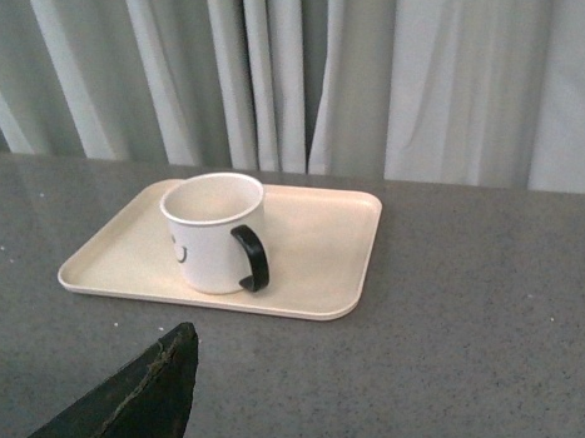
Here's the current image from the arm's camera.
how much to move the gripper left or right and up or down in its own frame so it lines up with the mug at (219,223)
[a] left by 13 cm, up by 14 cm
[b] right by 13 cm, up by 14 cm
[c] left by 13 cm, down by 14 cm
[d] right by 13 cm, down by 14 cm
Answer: c
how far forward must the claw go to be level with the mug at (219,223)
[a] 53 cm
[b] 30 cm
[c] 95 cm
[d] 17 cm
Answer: b
